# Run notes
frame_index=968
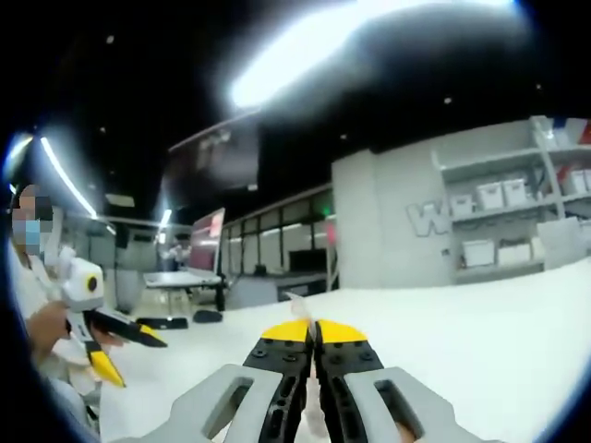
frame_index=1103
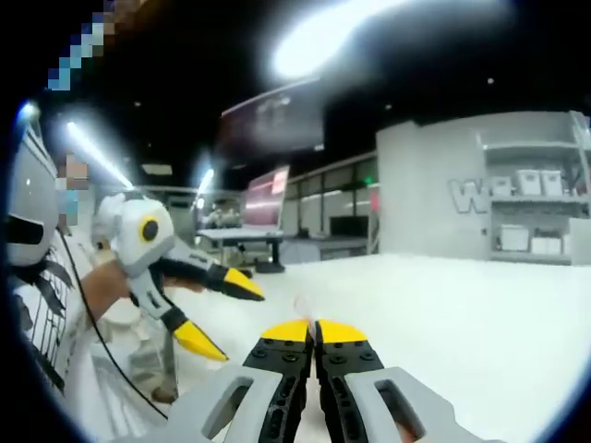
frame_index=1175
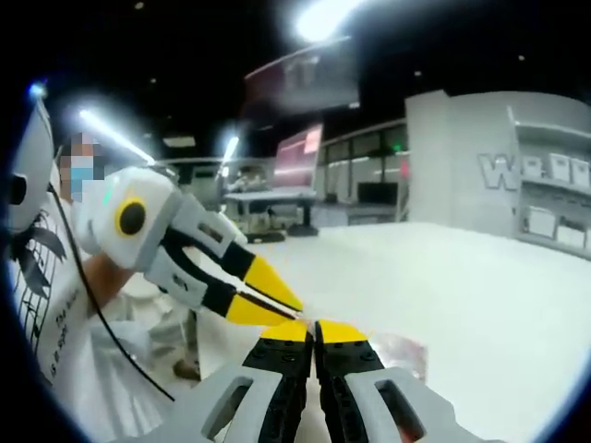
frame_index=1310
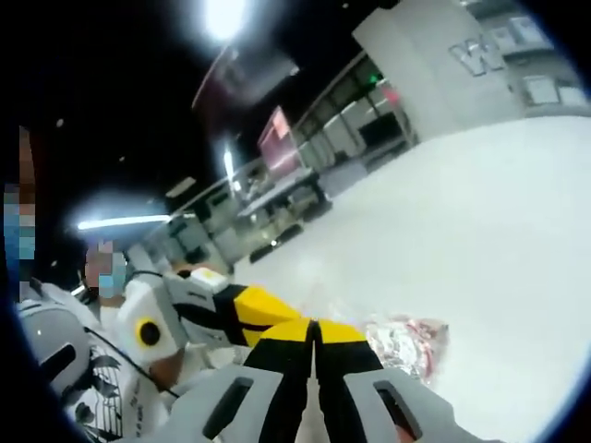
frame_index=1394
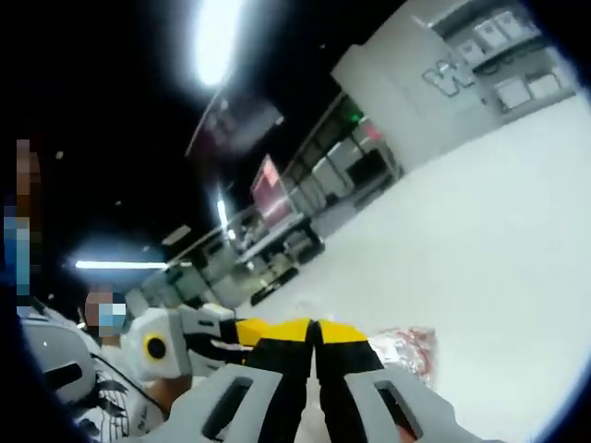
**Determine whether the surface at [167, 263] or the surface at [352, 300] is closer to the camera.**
The surface at [352, 300]

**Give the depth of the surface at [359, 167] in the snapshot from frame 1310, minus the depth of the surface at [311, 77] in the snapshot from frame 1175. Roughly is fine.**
5 ft

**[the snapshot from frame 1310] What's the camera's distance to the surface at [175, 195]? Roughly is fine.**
Approx. 13 ft

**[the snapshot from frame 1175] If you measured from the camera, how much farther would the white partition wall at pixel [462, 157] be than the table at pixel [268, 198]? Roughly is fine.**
Approx. 4 ft

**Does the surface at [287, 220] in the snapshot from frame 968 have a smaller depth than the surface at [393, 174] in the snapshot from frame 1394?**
No

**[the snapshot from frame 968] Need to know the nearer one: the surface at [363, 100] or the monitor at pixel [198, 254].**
The monitor at pixel [198, 254]

